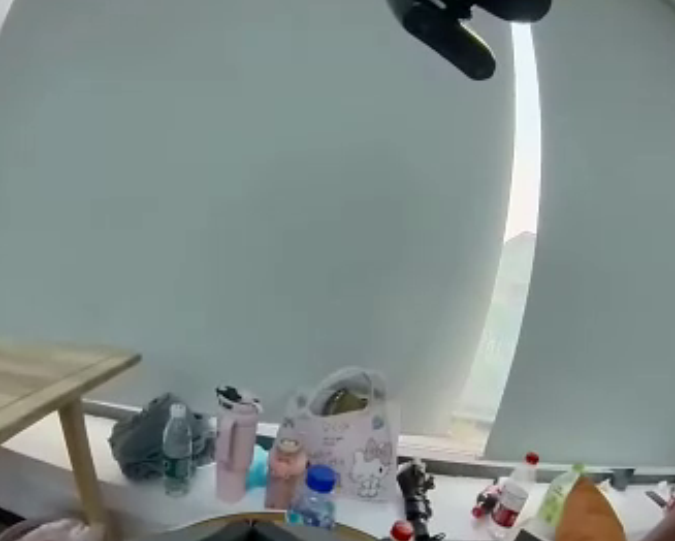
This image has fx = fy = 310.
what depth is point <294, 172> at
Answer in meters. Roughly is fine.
0.79m
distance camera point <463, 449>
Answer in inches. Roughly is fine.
34in
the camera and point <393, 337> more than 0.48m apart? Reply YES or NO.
YES
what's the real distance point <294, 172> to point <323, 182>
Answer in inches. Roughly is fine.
3in
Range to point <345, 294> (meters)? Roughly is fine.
0.80m
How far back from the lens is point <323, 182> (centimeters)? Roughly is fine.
80cm
